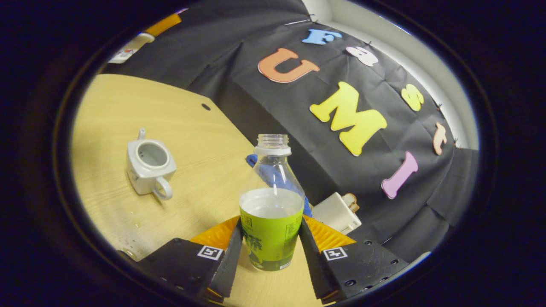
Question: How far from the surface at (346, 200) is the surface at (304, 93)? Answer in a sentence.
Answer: distance from the surface at (304, 93) to the surface at (346, 200) is roughly 0.62 meters

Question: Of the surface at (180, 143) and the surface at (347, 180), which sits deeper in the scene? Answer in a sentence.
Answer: Comparing the surface at (347, 180) and the surface at (180, 143), the more distant object is the surface at (347, 180).

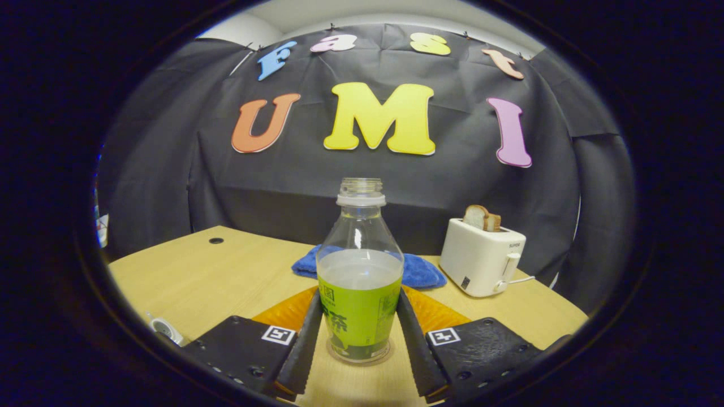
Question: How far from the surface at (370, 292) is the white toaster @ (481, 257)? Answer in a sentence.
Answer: distance from the white toaster @ (481, 257) to the surface at (370, 292) is roughly 0.31 meters

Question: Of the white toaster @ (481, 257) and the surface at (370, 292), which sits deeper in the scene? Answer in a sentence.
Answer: Comparing the surface at (370, 292) and the white toaster @ (481, 257), the more distant object is the white toaster @ (481, 257).

